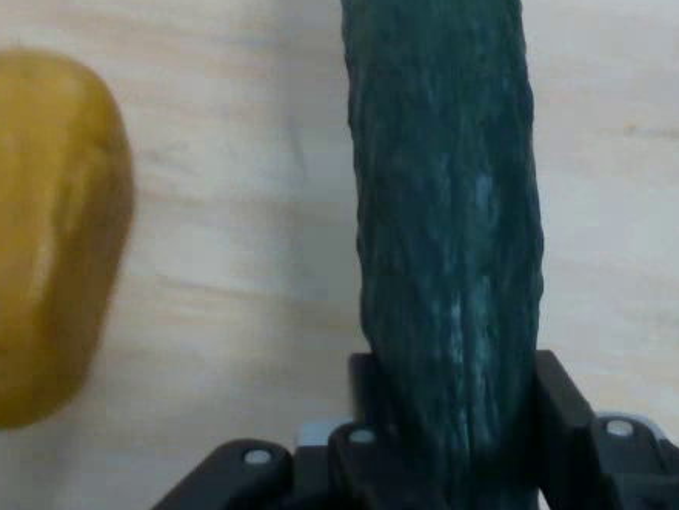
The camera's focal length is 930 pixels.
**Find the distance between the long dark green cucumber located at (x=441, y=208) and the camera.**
approx. 17.0cm

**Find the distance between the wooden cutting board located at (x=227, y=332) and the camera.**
approx. 23.0cm

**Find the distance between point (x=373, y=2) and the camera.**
approx. 18.2cm

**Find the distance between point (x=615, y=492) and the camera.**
approx. 12.1cm

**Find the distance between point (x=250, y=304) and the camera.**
approx. 23.2cm

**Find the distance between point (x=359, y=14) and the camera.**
approx. 18.5cm

